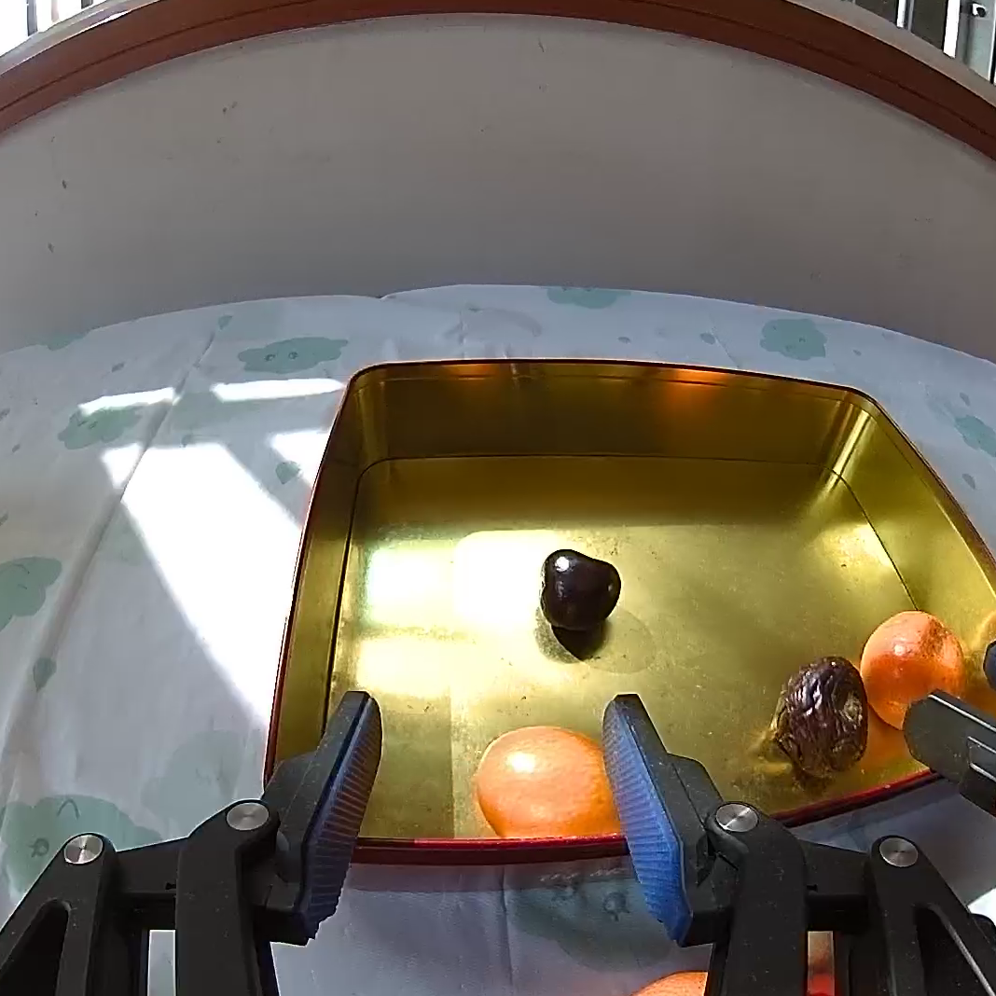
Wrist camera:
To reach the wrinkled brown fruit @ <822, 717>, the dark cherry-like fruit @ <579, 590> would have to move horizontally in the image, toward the right.
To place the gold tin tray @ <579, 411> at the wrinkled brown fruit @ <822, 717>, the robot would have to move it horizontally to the right in the image.
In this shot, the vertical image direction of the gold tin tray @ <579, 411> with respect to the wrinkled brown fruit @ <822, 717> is up.
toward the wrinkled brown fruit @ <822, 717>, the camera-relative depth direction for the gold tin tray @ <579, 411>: closer
